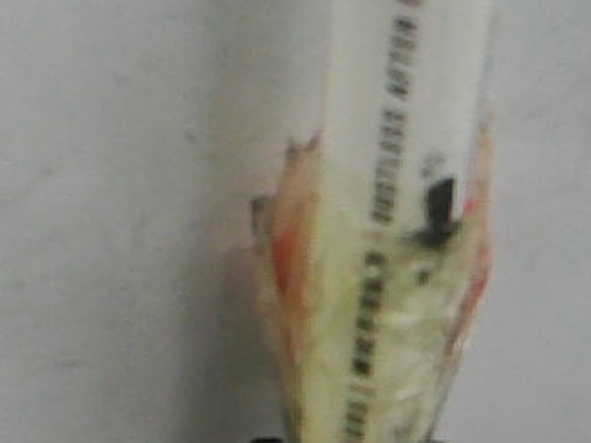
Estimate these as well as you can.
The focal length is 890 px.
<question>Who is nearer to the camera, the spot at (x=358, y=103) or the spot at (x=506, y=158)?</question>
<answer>the spot at (x=358, y=103)</answer>
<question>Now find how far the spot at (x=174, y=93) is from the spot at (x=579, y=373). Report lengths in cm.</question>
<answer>around 8.5 cm</answer>
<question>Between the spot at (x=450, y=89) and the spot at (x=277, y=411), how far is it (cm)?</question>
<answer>around 6.2 cm</answer>
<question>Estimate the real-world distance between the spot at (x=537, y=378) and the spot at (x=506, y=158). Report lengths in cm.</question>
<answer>around 4.4 cm</answer>
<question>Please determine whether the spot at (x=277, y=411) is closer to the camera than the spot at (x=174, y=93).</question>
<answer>no</answer>
